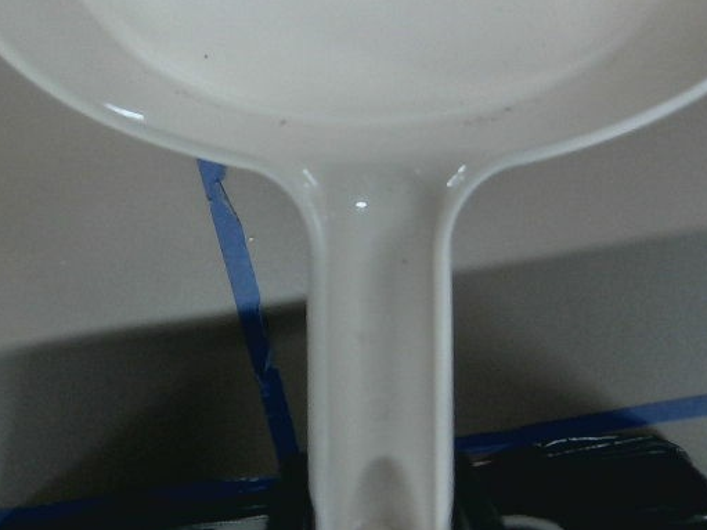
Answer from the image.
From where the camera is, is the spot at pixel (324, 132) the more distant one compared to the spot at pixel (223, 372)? No
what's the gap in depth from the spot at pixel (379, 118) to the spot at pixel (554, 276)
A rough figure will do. Around 2 inches, I think.
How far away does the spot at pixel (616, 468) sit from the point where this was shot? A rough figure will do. The camera is 10 inches from the spot at pixel (616, 468).
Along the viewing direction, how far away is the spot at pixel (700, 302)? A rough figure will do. Roughly 10 inches from the viewpoint.
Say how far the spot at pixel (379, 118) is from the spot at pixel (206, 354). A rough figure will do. Roughly 5 inches in a straight line.
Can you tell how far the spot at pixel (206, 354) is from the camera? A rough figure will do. 10 inches.
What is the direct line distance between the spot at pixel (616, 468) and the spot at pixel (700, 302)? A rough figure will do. My estimate is 3 inches.
